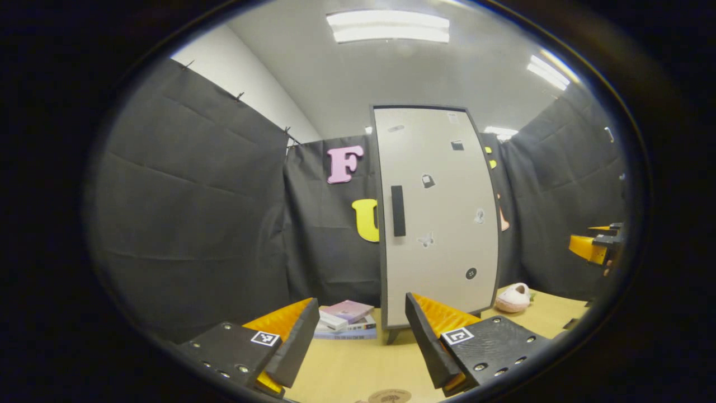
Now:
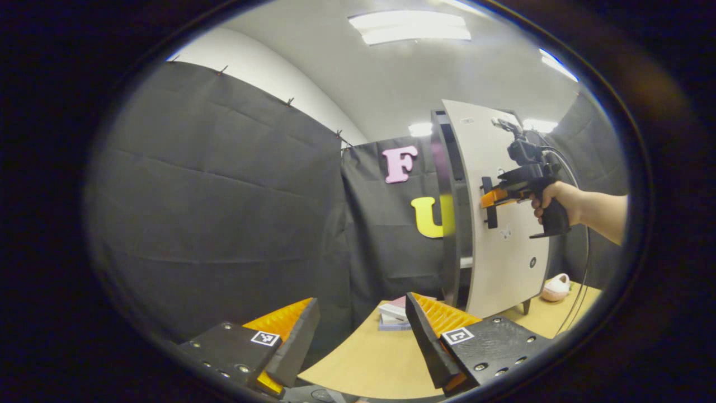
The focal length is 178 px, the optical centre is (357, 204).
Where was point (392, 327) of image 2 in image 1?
[325, 335]
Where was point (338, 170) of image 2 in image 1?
[280, 168]
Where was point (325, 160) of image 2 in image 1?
[266, 157]
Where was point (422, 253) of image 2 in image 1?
[361, 258]
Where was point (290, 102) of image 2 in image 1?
[239, 96]
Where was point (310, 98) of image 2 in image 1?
[265, 94]
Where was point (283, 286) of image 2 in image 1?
[217, 288]
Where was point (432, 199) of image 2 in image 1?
[374, 201]
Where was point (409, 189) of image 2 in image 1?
[351, 190]
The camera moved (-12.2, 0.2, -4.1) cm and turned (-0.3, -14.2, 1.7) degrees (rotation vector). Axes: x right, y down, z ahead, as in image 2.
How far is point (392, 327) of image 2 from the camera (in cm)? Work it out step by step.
In image 1: (325, 335)
Lens distortion: too large to triangulate
Depth ≈ 55.8 cm
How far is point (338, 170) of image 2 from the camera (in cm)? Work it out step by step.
In image 1: (280, 168)
Lens distortion: too large to triangulate
Depth ≈ 141.8 cm
